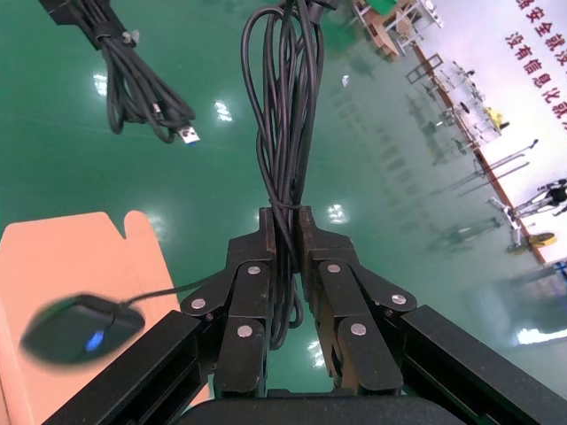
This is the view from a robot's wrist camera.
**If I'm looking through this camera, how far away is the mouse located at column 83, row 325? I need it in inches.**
19.8 in

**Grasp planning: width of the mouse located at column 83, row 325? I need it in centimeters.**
8.6 cm

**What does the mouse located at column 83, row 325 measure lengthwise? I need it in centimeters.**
14.4 cm

